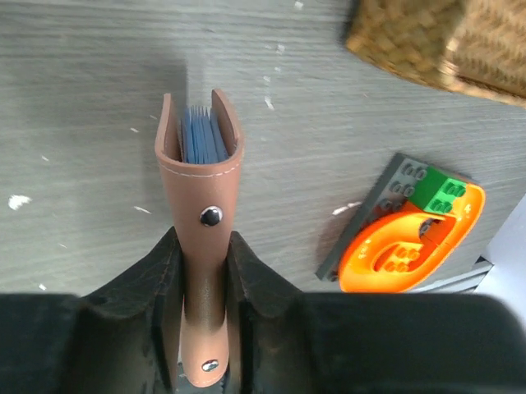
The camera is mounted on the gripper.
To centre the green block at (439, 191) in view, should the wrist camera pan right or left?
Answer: right
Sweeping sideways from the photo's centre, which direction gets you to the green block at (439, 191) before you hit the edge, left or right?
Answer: right
